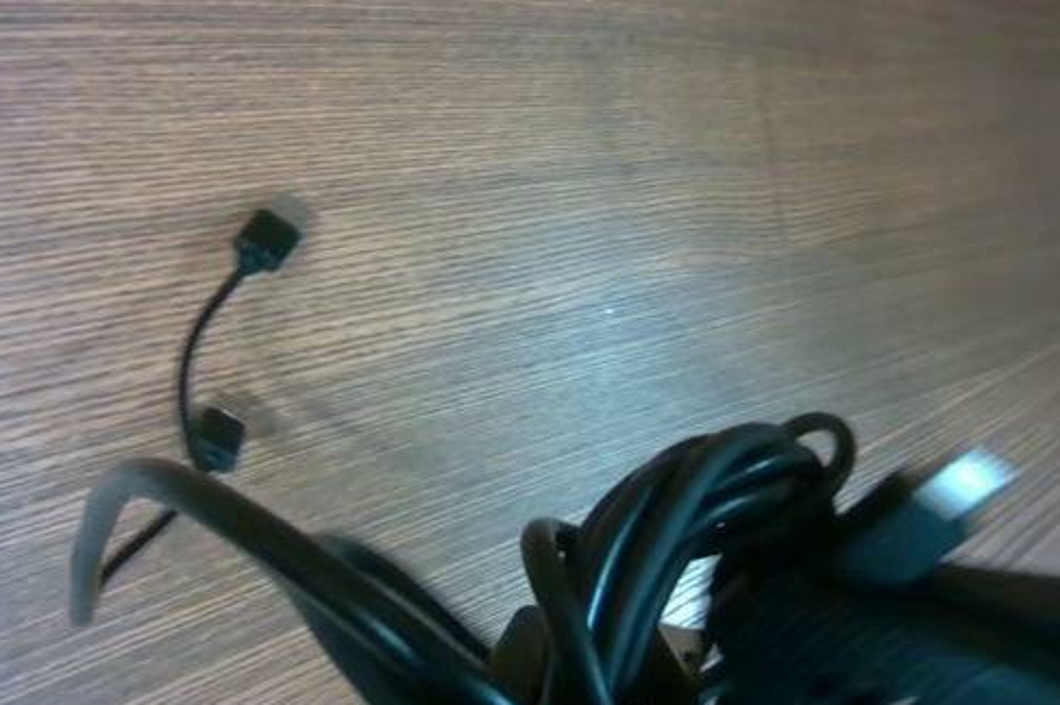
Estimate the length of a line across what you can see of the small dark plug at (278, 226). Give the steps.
True size ≈ 2.9 cm
Edge pixels: (242, 269), (299, 203)
Apparent size = sqrt((299 - 242)^2 + (269 - 203)^2) = 87 px
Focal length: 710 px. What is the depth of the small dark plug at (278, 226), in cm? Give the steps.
Depth = focal length * true size / apparent size = 710 * 2.9 / 87 = 23.7 cm
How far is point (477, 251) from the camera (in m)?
0.269
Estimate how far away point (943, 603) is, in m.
0.099
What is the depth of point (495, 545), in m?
0.273
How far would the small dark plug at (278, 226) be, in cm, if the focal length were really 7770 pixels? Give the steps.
Depth = focal length * true size / apparent size = 7770 * 2.9 / 87 = 259.0 cm
